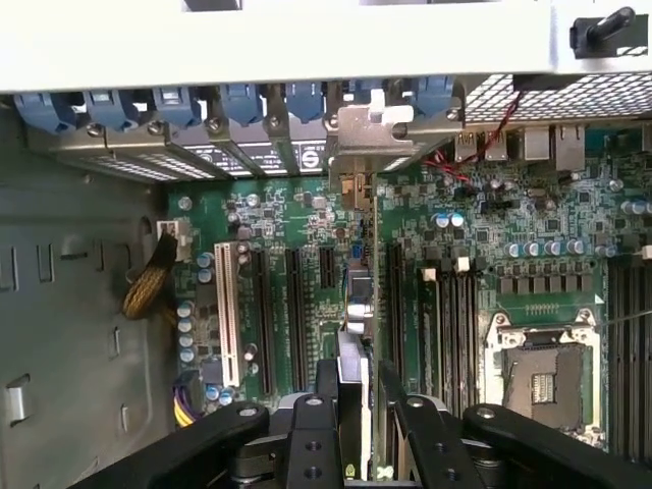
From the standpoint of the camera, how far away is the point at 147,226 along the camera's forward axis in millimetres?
231

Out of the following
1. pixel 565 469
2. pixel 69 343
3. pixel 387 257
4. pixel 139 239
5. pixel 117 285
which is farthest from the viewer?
pixel 387 257

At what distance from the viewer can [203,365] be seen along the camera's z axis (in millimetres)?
245

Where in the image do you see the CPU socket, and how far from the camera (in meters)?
[540, 377], 0.256 meters

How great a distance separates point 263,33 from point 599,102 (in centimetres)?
15.8

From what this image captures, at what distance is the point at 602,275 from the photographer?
0.254 metres

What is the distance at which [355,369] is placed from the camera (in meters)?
0.133

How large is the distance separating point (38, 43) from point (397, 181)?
191 mm

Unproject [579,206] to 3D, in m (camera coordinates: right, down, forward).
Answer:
(0.160, -0.027, 0.251)

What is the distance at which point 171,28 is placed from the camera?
92 mm

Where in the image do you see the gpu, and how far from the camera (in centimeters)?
(360,306), 14.5 centimeters

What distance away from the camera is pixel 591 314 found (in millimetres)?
255

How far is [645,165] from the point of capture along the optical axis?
9.89 inches

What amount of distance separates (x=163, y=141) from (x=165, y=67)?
0.047 meters

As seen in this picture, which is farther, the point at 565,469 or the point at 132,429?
the point at 132,429

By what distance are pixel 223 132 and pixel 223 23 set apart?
4.8cm

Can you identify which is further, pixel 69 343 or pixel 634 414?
pixel 634 414

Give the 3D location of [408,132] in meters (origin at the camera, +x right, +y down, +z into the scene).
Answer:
(0.028, -0.040, 0.137)

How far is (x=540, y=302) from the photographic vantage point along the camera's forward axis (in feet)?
0.831
